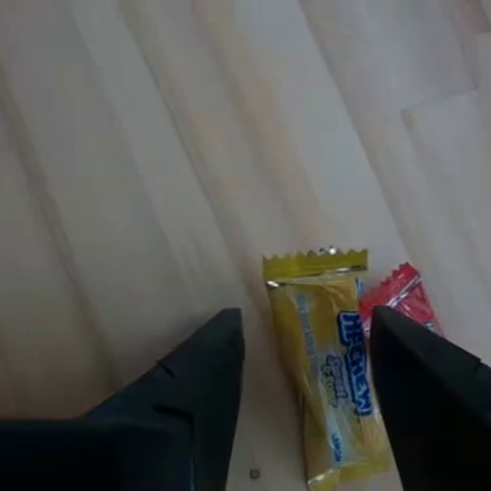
In the wrist camera view, aligning the jaws with the yellow-wrapped candy takes a move of 0.00 m right and 0.01 m up.
The distance between the lens and the yellow-wrapped candy is 0.11 m.
